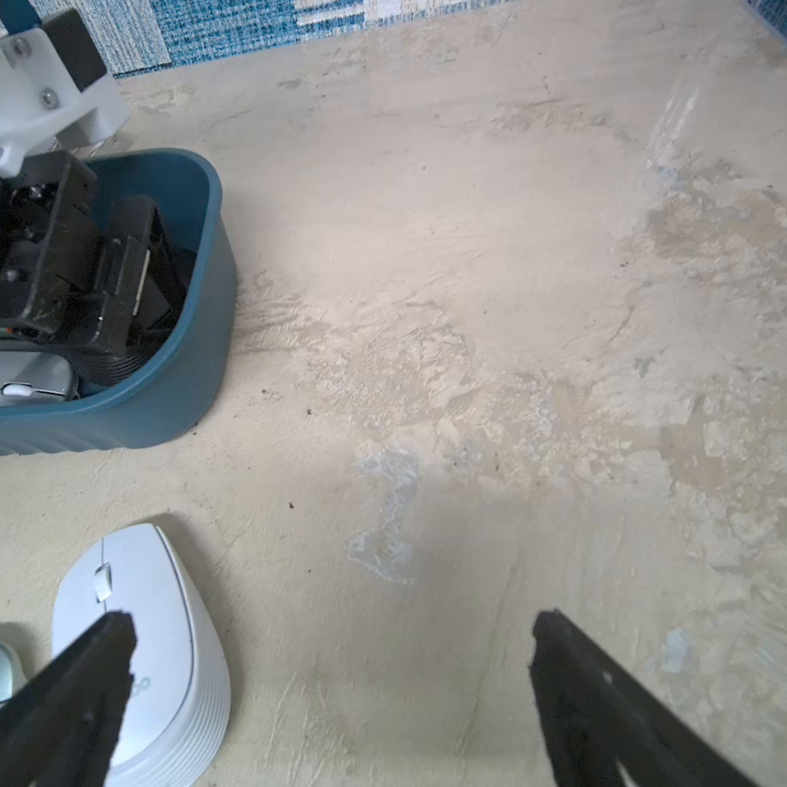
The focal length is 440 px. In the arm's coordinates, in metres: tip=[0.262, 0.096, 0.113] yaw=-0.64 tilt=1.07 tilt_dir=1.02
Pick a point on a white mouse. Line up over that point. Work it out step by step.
White mouse: at (127, 575)
Where the gripper would land: (372, 674)
Offset right in the image ~ -0.100 m
Offset up in the image ~ 0.033 m
Image right, in the arm's axes = (cos(yaw), sin(yaw)) = (cos(-0.64), sin(-0.64)) = (0.802, -0.597)
Image up, in the arm's axes = (-sin(yaw), cos(yaw)) = (0.597, 0.802)
Move = offset right * image right + offset up * image up = -0.100 * (0.802, -0.597) + 0.033 * (0.597, 0.802) = (-0.060, 0.086) m
Target = tip + move = (0.262, 0.096) + (-0.060, 0.086) = (0.202, 0.182) m
Length of the move = sqrt((-0.060)**2 + 0.086**2) = 0.105 m
Lined up before the move (within 0.02 m)? 0.105 >= 0.02, so no
